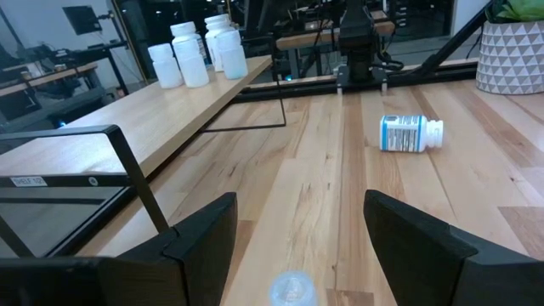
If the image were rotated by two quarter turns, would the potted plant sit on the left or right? left
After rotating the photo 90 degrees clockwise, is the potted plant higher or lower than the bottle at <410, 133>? lower
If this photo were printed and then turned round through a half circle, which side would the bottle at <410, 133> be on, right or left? left
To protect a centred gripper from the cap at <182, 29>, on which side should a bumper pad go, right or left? left
